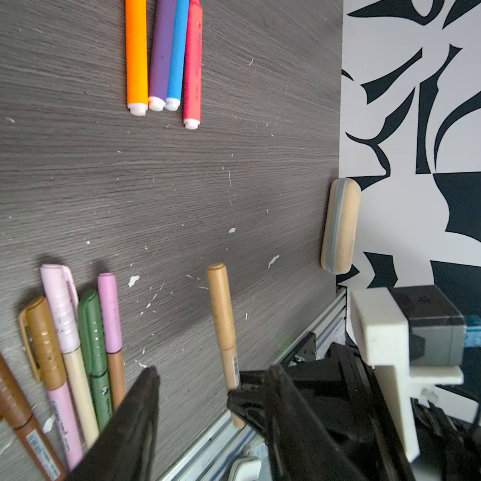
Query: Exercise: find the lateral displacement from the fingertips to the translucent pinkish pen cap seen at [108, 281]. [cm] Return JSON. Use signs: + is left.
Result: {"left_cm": 7.1}
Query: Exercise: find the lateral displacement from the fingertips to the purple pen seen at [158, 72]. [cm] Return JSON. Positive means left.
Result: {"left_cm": 3.8}
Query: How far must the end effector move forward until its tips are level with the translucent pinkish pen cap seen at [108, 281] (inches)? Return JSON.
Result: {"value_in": 3.8}
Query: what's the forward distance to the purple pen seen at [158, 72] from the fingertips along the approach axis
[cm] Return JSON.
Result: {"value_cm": 18.3}
